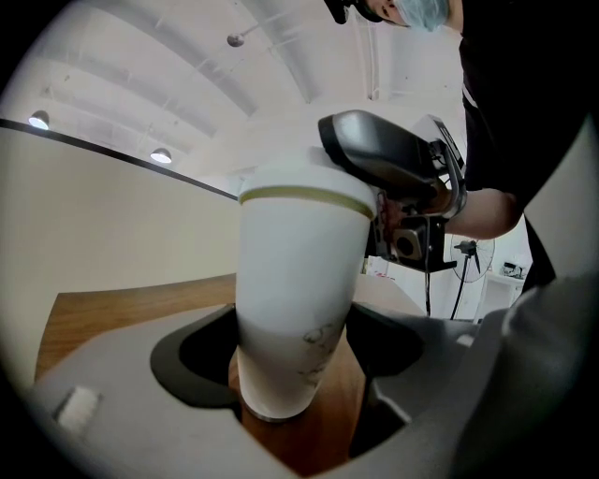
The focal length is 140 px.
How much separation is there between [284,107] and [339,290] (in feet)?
11.876

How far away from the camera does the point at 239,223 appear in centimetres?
49.6

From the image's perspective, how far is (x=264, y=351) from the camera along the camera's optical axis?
6.2cm

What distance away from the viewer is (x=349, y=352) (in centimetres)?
16.5

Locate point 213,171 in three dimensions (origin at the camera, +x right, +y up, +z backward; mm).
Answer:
(-2177, 1705, -3165)

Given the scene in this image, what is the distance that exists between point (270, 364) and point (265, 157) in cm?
300.9

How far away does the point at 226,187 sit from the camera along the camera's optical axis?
3.150 meters

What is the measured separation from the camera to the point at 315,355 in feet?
0.212

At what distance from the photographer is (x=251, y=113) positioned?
261.3 centimetres

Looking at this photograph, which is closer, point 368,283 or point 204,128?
point 368,283

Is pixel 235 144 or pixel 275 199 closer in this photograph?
pixel 275 199

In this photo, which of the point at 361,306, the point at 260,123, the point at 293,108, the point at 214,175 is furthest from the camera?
the point at 214,175

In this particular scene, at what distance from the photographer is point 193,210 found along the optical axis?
327mm

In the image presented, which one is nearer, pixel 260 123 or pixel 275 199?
pixel 275 199

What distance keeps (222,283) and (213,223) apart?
18.5 cm

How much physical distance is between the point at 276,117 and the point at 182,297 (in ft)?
11.566

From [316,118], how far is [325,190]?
3023 millimetres

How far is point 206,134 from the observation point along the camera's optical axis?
2.907 m

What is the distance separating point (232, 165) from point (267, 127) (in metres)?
1.144

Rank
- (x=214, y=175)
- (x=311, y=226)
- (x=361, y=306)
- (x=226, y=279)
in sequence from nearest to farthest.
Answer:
(x=311, y=226), (x=361, y=306), (x=226, y=279), (x=214, y=175)

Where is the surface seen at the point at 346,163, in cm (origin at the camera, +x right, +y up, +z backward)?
(2.0, 3.1, -5.4)

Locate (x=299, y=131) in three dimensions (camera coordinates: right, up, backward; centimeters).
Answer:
(3.8, 195.3, -225.1)

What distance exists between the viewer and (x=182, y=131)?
252.7 centimetres
